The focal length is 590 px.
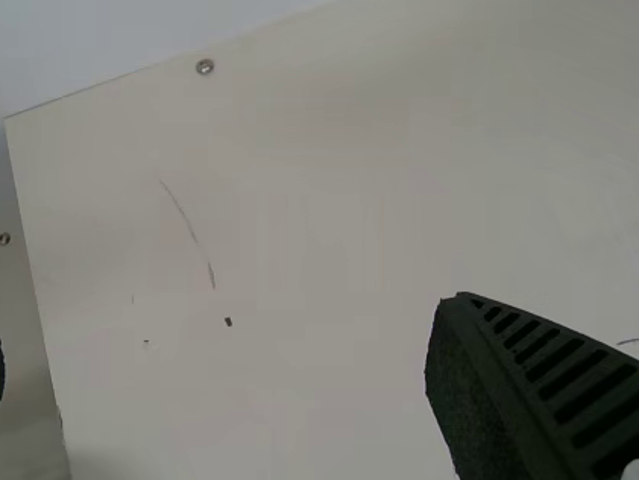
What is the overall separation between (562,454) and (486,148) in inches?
15.28

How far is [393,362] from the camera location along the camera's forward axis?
1.273ft

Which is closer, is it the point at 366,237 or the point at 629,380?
the point at 629,380

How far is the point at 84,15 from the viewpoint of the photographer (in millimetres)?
403

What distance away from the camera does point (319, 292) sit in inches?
15.99

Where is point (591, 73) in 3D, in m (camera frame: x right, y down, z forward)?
(0.199, -0.122, 0.461)

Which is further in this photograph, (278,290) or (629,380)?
(278,290)

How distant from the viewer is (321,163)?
17.37 inches

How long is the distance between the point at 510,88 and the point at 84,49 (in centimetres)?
31.9

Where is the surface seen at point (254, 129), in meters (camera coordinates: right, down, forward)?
(-0.051, -0.084, 0.453)

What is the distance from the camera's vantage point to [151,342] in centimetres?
39.6

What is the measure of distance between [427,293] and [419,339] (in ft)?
0.10

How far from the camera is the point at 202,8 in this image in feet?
1.44

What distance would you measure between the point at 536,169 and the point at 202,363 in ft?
0.88

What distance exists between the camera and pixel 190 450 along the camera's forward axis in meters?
0.37

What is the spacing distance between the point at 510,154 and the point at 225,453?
0.938ft

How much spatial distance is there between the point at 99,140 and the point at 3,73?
8.3cm

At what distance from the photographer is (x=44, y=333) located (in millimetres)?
400

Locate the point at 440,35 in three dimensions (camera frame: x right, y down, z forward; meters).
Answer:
(0.094, -0.159, 0.478)

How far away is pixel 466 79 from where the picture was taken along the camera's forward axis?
1.520ft

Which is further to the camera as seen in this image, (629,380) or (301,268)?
(301,268)
